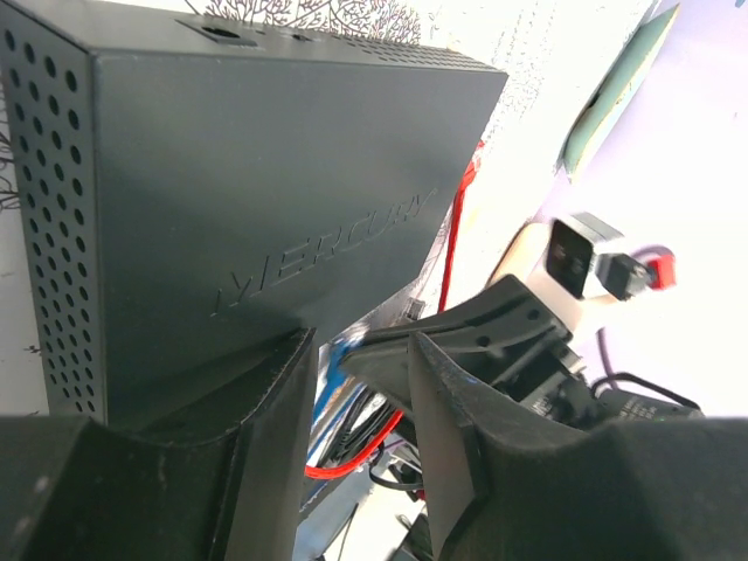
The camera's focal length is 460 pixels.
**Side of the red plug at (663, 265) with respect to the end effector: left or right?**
right

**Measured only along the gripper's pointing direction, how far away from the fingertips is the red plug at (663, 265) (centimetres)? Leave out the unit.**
9

